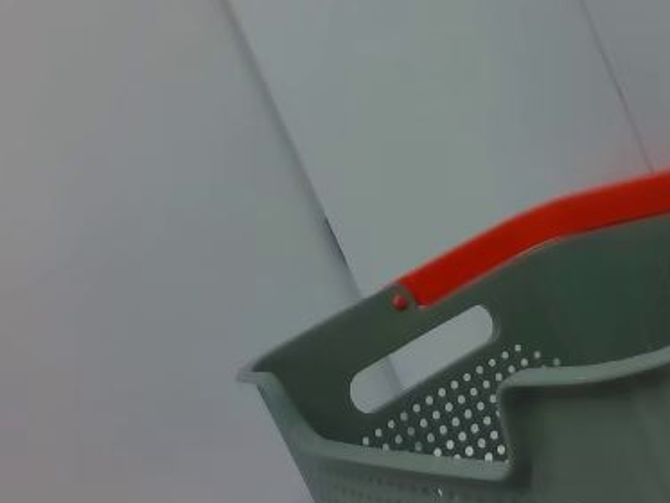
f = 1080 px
1. How far does the camera sit from the surface at (x=563, y=220) (inches)?
27.2
2. Depth of the surface at (x=654, y=496) from the viewer (inches)?
13.0
3. From this vantage point, how far off is the surface at (x=613, y=155) (inches)?
26.3
4. depth from camera for the surface at (x=189, y=20)
Answer in inches.
38.0
